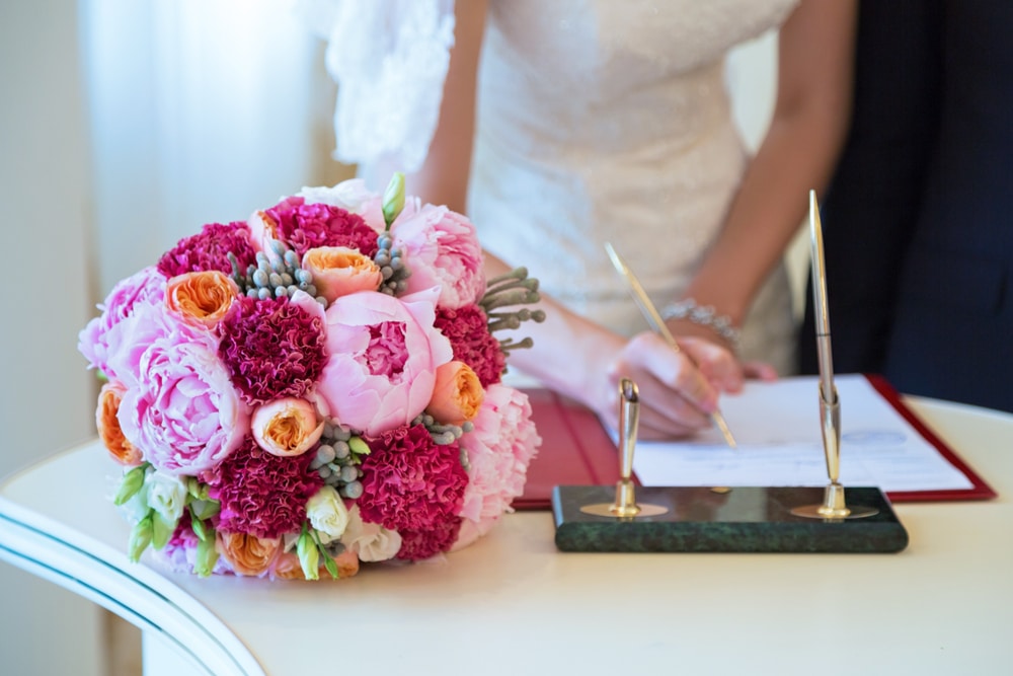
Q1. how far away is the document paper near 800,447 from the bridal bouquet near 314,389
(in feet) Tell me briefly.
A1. Straight line: 1.4 feet.

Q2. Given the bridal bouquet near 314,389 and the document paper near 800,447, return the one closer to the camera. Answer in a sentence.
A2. The bridal bouquet is closer to the camera.

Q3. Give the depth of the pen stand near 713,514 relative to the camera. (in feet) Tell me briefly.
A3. Roughly 3.6 feet from the viewpoint.

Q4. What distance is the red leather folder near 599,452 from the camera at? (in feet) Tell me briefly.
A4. 4.2 feet.

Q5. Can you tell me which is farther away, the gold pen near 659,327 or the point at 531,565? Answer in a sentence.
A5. The gold pen near 659,327 is the more distant one.

